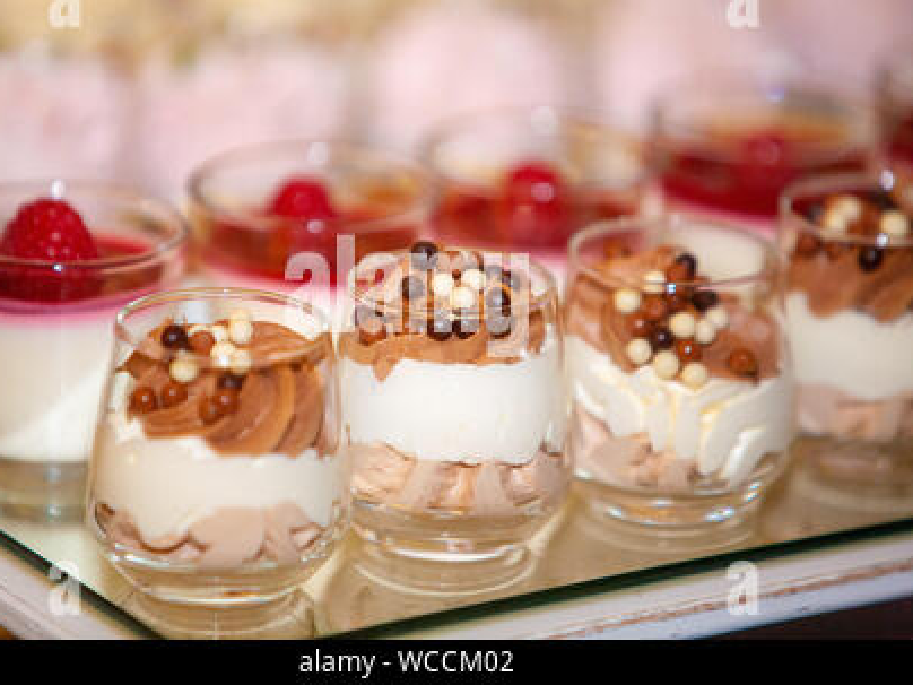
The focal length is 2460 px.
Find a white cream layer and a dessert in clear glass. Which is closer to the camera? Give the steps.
White cream layer: pixel (202, 480), depth ≈ 52.3 cm
Dessert in clear glass: pixel (39, 324), depth ≈ 58.5 cm
Compare the depths: 52.3 < 58.5
Answer: white cream layer
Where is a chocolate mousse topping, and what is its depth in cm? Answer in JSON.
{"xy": [231, 387], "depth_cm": 52.2}
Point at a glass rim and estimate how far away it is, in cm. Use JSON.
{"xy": [57, 265], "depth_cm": 57.7}
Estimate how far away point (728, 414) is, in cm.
57.9
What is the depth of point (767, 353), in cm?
58.7
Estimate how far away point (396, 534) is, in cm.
57.0
